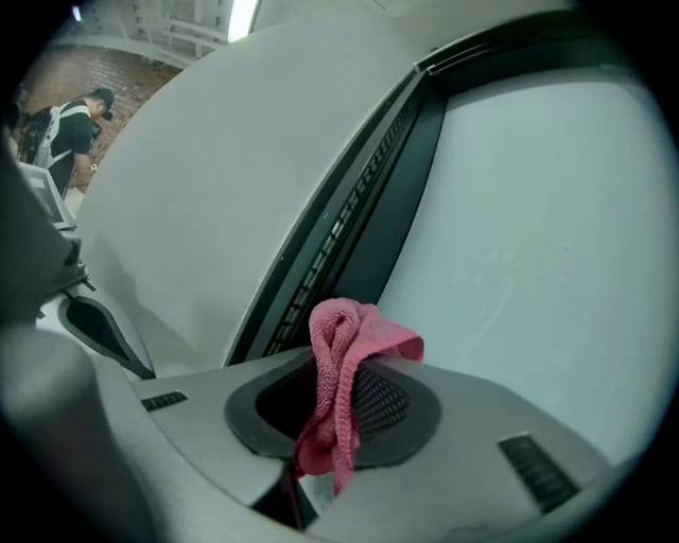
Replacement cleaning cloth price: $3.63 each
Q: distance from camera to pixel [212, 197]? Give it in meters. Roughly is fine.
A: 0.14 metres
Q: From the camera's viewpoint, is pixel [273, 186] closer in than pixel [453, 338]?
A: No
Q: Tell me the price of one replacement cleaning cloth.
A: One replacement cleaning cloth costs $3.63.
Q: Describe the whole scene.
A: A gripper holds a pink cloth in front of a large pale surface with a dark frame or channel running along it. In the background at the upper left, a person in a dark top and cap looks down near a brick wall. A bright light shines from the ceiling above.
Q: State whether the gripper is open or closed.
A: The gripper looks closed, with its fingertips pinching the item between them.
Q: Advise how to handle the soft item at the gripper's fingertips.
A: Grip it firmly and avoid snagging it.
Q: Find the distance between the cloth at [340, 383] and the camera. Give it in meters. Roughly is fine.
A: 0.09 metres
